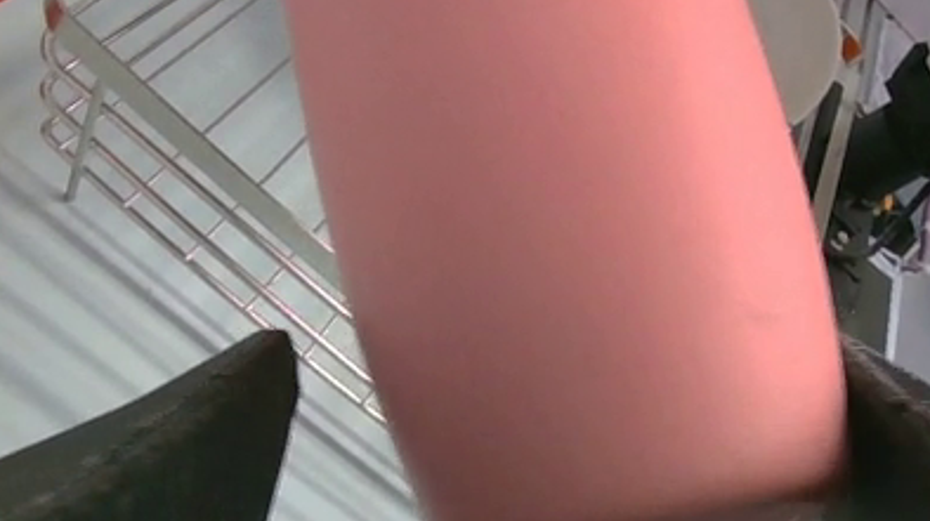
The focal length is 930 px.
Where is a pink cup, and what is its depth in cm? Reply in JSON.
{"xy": [562, 189], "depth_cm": 11.1}
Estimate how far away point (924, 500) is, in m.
0.100
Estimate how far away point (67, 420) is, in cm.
32.3
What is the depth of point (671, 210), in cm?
11.0
